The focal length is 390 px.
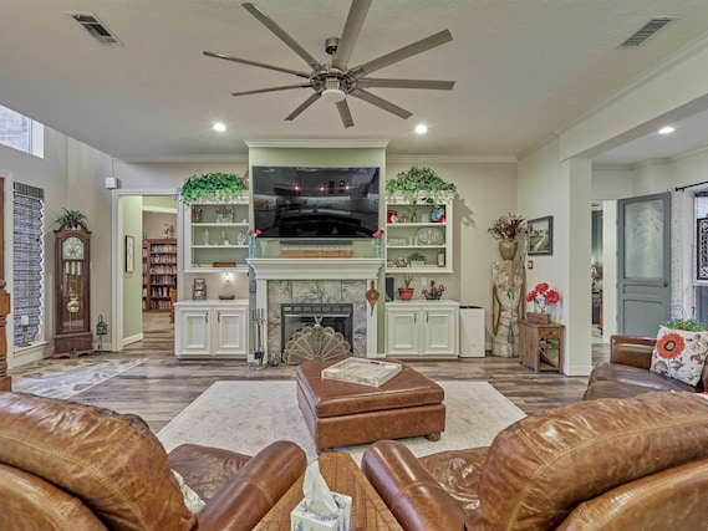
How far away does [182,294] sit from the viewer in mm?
5557

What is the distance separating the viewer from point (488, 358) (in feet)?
17.1

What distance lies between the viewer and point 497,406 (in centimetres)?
346

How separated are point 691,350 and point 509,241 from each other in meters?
2.86

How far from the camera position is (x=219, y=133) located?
4.64 metres

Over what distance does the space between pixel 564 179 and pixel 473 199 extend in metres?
1.31

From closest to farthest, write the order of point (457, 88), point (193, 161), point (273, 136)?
point (457, 88)
point (273, 136)
point (193, 161)

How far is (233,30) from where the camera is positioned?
2582 mm

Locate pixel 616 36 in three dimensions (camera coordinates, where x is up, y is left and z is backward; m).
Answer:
(1.56, -1.79, -2.68)

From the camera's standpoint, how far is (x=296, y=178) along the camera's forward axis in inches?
196

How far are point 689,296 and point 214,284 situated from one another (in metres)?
6.52

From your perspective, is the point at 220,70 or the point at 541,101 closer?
the point at 220,70

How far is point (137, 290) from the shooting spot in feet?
21.5

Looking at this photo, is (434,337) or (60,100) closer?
(60,100)

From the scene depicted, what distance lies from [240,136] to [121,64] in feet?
5.88

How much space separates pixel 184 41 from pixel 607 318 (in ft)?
22.7

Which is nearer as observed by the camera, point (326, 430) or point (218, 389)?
point (326, 430)

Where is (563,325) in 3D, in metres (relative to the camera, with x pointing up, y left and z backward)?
(-0.70, -2.45, -4.60)

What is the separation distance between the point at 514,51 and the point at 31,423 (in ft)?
11.0

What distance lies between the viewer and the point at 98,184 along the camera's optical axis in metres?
5.70

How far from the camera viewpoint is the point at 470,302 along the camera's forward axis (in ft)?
18.7

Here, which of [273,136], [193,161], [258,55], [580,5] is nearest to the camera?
[580,5]

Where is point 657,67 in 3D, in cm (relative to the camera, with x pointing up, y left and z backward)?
(154, -237, -307)
